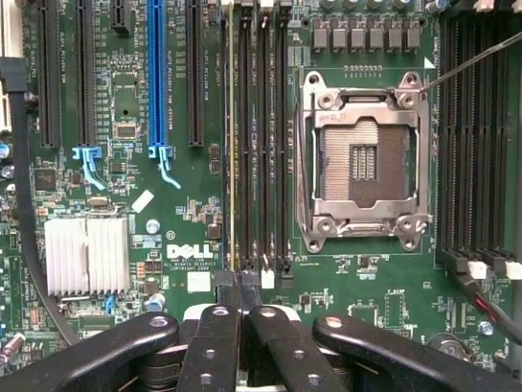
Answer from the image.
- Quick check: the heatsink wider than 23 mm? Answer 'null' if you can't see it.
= Yes.
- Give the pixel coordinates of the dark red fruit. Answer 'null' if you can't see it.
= null
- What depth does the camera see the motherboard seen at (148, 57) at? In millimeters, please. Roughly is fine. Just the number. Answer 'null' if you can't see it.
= 208
